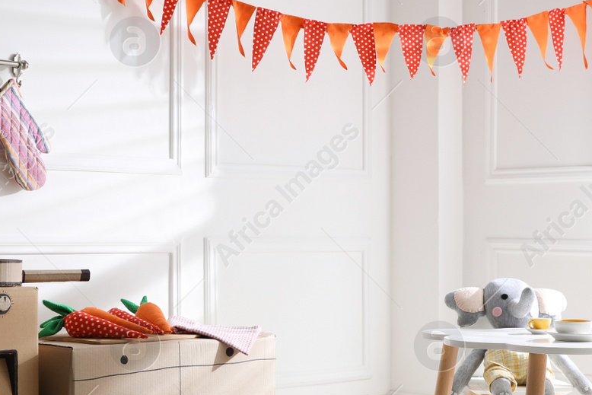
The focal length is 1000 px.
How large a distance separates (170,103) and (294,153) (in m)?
0.61

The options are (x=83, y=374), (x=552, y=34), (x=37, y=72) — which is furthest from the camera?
(x=552, y=34)

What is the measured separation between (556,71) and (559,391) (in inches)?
56.0

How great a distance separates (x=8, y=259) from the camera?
2.78 meters

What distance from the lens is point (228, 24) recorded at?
11.8ft

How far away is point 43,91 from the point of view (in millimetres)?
3112

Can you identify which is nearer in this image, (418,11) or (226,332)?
(226,332)

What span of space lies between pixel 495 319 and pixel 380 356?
1.17 meters

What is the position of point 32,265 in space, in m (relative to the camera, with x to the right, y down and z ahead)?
(-0.80, 0.21, 3.05)

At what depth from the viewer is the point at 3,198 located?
3.00 metres

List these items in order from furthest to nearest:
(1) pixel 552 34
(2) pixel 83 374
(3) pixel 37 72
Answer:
(1) pixel 552 34, (3) pixel 37 72, (2) pixel 83 374

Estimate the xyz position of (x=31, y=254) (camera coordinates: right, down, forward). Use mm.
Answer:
(-808, 174, 3060)

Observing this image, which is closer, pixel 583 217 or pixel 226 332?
pixel 226 332

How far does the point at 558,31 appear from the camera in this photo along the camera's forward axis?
366 cm

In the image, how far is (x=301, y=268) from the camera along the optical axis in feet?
12.6

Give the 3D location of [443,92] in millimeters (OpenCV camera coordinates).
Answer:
(591, -422, 4039)

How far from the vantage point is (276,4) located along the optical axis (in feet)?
12.4

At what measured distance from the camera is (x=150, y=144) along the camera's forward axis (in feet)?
11.1

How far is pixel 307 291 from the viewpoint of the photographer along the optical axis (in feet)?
12.7

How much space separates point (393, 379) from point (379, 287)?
1.28ft

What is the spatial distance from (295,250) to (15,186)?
1184 mm

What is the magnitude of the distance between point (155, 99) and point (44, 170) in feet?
1.70

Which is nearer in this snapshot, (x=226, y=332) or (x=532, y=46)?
(x=226, y=332)
